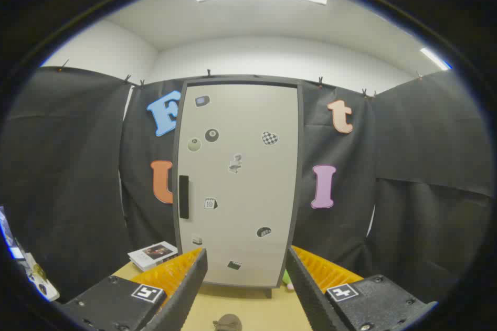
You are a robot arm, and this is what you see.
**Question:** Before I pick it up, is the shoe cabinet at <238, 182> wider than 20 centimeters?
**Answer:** yes

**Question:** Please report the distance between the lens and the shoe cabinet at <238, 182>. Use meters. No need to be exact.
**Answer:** around 0.50 meters

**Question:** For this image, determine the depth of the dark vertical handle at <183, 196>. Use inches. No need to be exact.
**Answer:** around 20 inches

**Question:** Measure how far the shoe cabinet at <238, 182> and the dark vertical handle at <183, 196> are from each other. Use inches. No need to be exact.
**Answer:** around 7 inches

